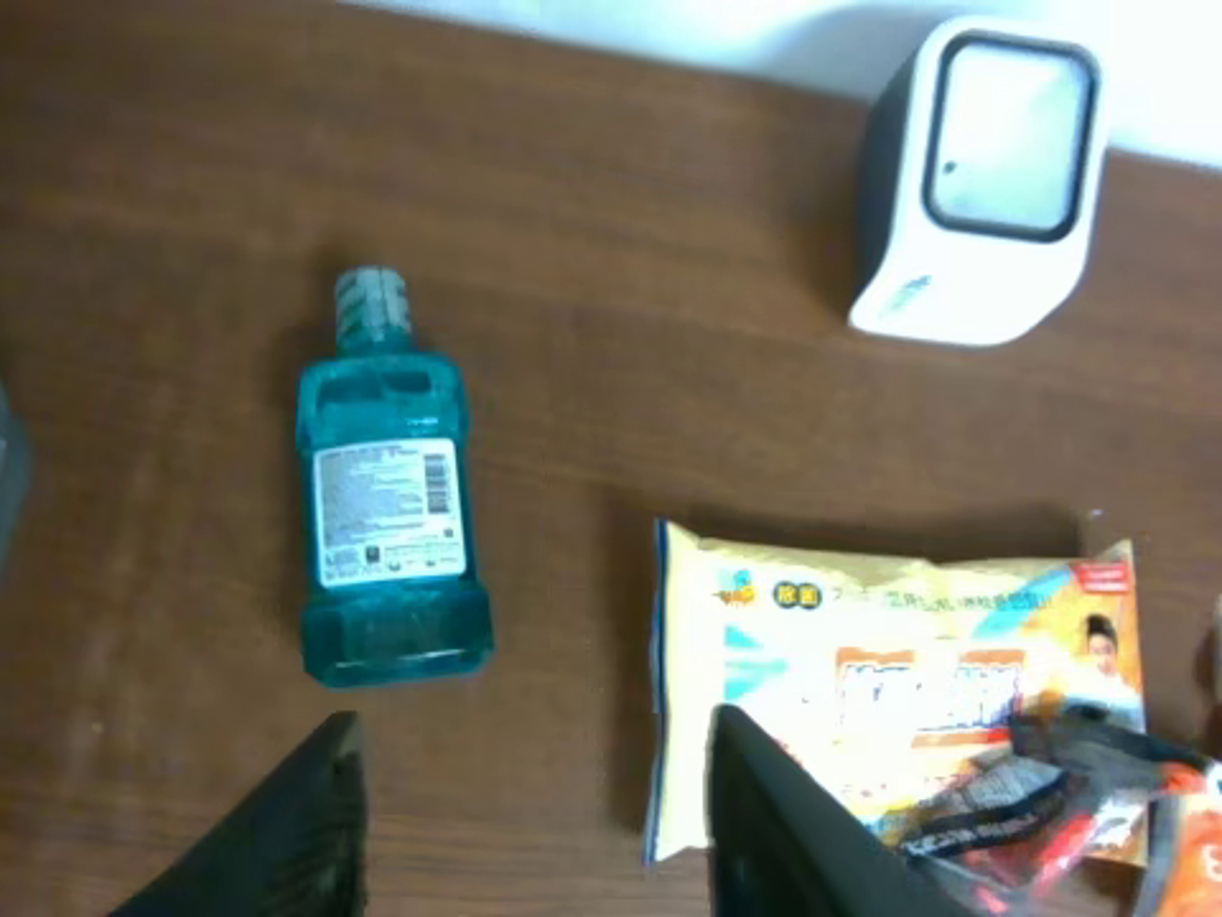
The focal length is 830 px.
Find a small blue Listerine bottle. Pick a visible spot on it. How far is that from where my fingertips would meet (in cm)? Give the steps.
Where the fingertips would meet: at (532, 752), depth ≈ 9.5 cm
Small blue Listerine bottle: at (395, 615), depth ≈ 32.3 cm
Forward = object depth − fingertip depth = 32.3 − 9.5 = 22.8 cm
Right of the fingertips ≈ -5.6 cm
Down from the fingertips ≈ 2.7 cm
Straight-line distance = √(forward² + right² + down²) = √(22.8² + (-5.6)² + 2.7²) = 23.6 cm
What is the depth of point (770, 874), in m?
0.071
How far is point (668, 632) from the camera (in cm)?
34.0
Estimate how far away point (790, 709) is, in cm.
33.2
